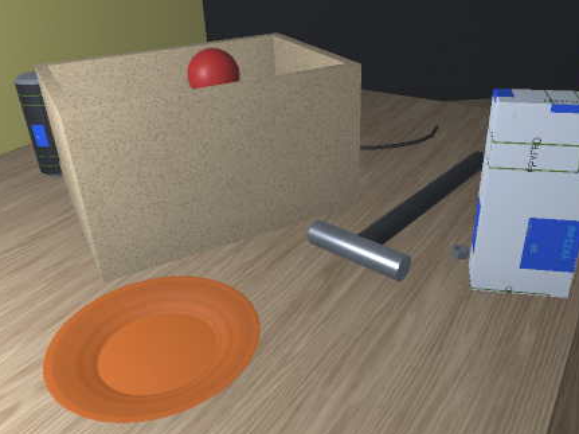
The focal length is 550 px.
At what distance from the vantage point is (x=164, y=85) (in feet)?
2.240

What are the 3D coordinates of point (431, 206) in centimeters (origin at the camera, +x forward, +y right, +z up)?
(63.1, 16.6, 1.3)

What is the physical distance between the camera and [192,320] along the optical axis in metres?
0.485

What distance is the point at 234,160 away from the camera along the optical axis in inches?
21.94

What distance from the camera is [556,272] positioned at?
0.478 m

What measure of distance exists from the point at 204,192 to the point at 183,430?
24.3cm

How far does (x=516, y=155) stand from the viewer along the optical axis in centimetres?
43.4

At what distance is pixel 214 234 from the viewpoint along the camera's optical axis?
0.584 m

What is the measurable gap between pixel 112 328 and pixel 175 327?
5.3 centimetres

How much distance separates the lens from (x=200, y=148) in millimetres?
534

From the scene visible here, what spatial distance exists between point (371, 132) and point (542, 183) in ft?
1.470

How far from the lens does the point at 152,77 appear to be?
672 mm

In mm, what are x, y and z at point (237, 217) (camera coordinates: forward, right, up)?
(588, -56, 0)

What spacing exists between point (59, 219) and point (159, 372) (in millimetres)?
310
